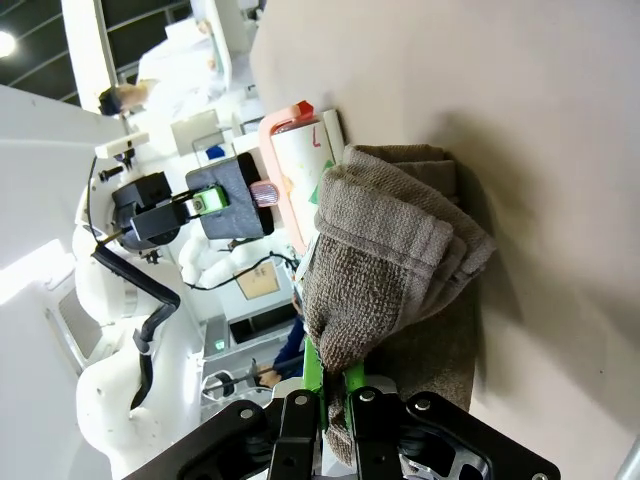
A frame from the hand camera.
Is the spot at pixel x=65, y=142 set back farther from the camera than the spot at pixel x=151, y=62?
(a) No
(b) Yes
b
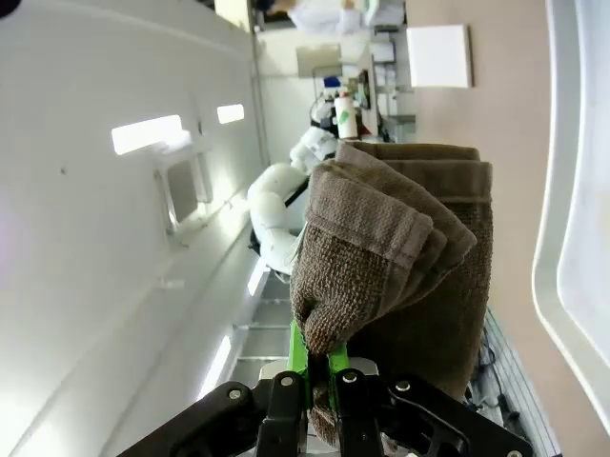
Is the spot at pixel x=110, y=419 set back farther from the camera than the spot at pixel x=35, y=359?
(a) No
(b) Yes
b
